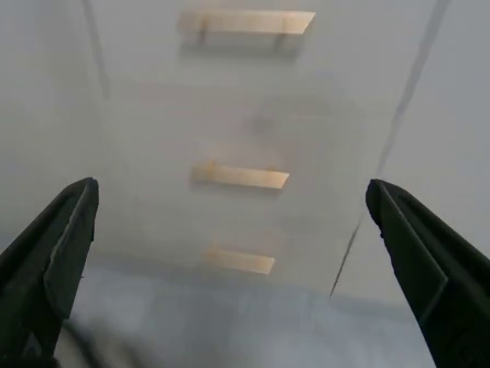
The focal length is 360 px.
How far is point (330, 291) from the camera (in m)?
0.723
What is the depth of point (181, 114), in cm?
50.7
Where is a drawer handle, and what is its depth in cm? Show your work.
Location: (211, 172)
Edges: (193, 170), (286, 180)
Size in pixels = √((286 - 193)² + (180 - 170)²) = 94 px
Actual size ≈ 14.6 cm
Distance = focal length × actual size / size in pixels = 360 × 14.6 / 94 = 55.9 cm
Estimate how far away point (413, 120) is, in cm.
43.4
